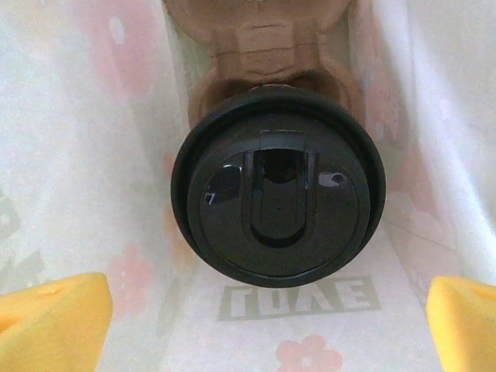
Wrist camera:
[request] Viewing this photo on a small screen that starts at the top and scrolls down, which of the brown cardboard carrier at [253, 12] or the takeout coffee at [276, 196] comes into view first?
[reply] the brown cardboard carrier
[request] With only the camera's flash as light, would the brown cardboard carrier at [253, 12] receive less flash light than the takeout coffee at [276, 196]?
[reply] yes
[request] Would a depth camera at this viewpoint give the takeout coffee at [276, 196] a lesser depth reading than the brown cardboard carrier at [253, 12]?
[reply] yes
